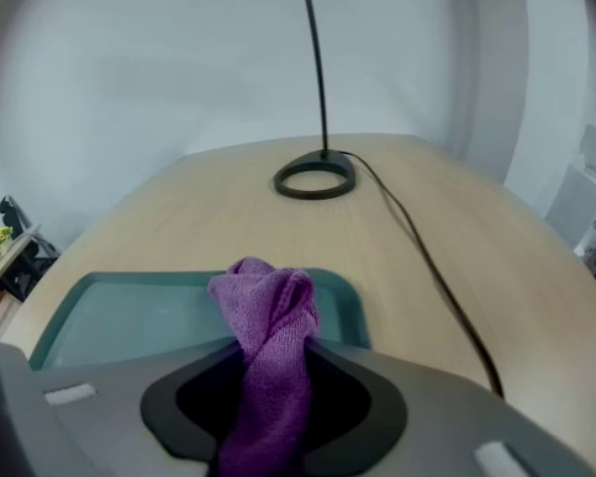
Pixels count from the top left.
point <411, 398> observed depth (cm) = 4
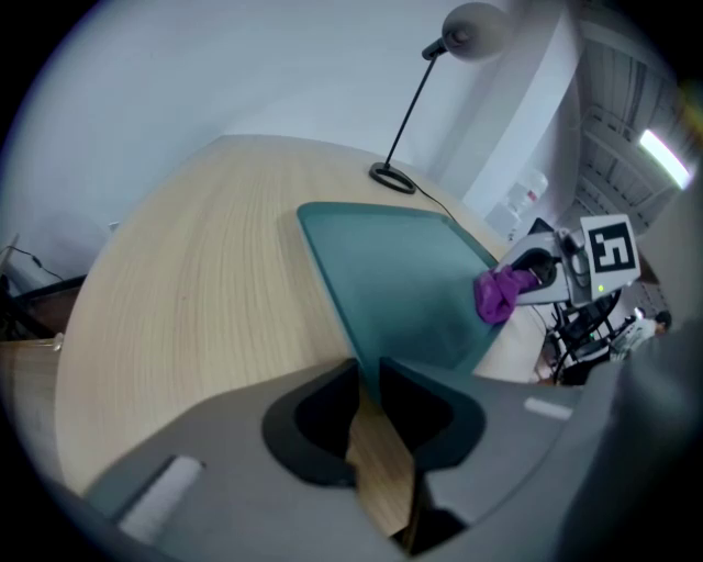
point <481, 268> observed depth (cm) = 25
